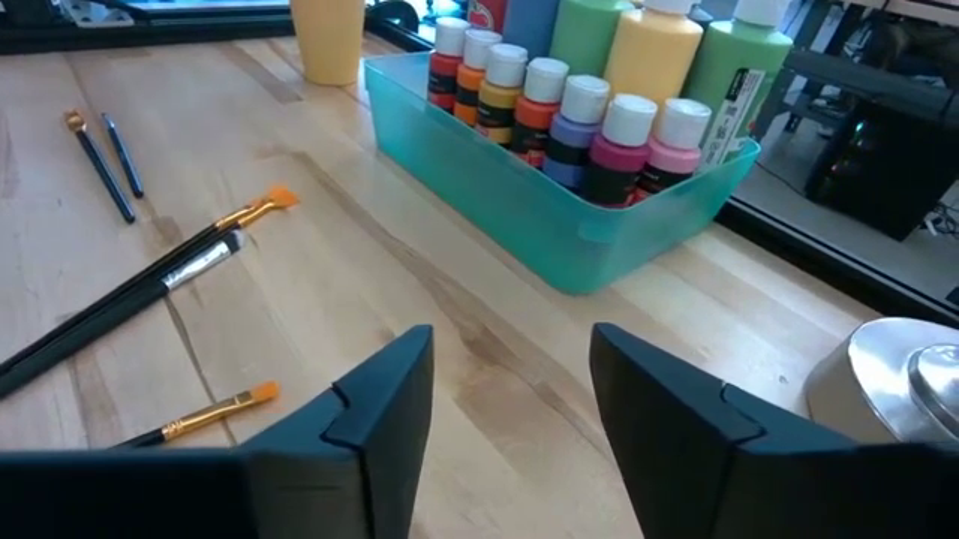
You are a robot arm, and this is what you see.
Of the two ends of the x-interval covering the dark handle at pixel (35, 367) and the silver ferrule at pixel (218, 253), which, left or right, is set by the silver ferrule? Right
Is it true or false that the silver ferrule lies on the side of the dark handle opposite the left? True
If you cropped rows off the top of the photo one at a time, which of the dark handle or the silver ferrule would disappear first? The silver ferrule
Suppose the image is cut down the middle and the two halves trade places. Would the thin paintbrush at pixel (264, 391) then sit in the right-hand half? Yes
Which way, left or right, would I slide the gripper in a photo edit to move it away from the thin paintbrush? Right
